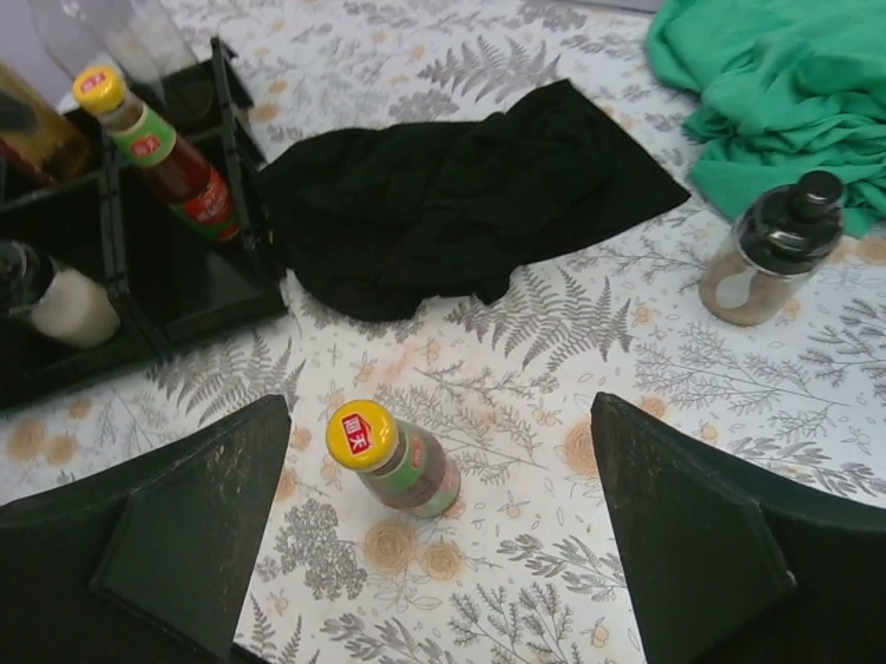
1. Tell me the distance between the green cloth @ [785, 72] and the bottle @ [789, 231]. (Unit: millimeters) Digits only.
203
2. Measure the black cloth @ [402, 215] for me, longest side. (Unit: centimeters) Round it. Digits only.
35
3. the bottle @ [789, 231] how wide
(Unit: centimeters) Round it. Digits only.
6
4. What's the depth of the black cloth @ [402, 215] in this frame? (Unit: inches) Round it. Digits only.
18
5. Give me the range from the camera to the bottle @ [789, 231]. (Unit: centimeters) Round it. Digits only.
34
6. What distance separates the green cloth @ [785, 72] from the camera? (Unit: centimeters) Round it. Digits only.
45
